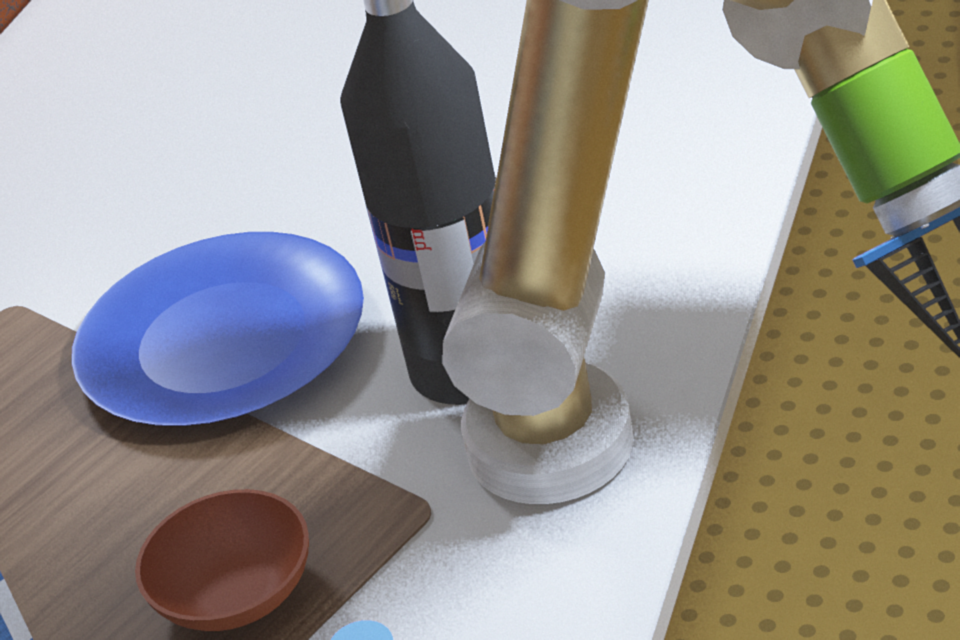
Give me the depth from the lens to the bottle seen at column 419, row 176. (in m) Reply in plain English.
Along the camera's viewing axis, the bottle seen at column 419, row 176 is 1.18 m out.
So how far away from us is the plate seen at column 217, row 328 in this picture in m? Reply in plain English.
The camera is separated from the plate seen at column 217, row 328 by 1.40 m.
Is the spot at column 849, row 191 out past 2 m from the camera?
yes
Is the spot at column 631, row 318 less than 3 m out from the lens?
yes
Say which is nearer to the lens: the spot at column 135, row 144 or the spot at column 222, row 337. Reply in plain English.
Of the two, the spot at column 135, row 144 and the spot at column 222, row 337, the one nearest the camera is the spot at column 222, row 337.
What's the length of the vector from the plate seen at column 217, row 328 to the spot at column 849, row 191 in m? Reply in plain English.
Measured point to point, the plate seen at column 217, row 328 and the spot at column 849, row 191 are 1.62 m apart.
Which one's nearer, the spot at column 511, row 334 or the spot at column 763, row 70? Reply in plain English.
Of the spot at column 511, row 334 and the spot at column 763, row 70, the shallower in depth is the spot at column 511, row 334.
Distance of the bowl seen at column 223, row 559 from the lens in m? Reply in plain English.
The bowl seen at column 223, row 559 sits 1.21 m from the camera.
